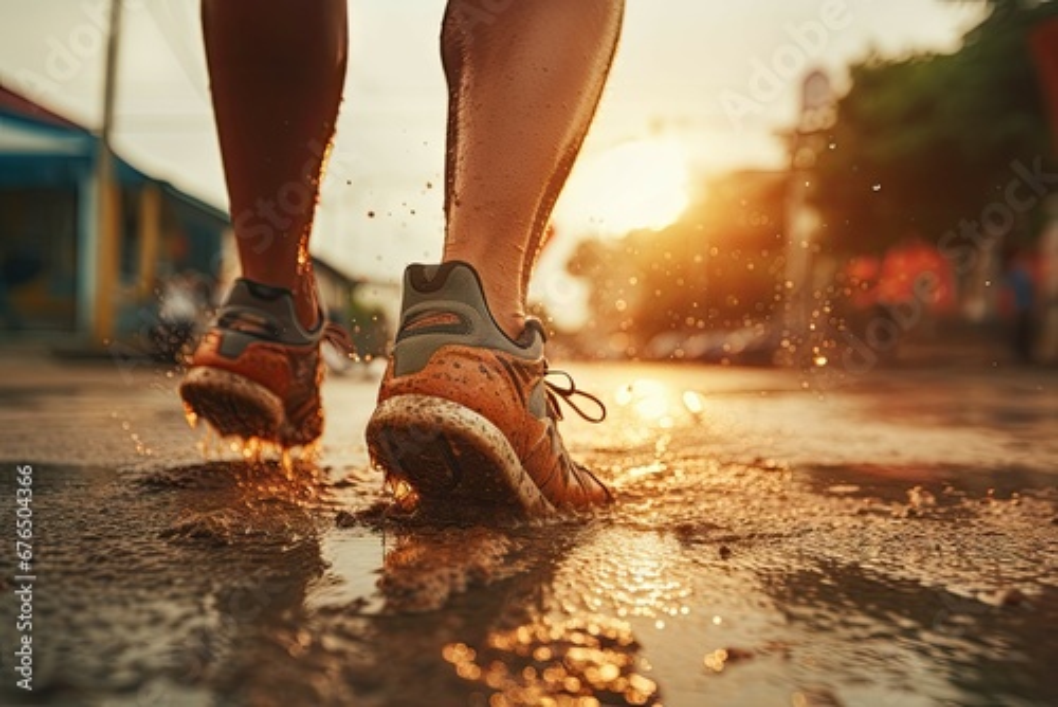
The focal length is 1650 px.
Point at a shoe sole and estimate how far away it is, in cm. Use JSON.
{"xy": [451, 456], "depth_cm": 100.1}
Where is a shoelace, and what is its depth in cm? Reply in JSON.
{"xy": [568, 396], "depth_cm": 120.9}
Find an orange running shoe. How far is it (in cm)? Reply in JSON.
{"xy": [475, 405], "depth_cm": 100.3}
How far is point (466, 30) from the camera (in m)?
1.10
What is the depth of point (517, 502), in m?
1.02
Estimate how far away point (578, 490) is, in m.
1.09
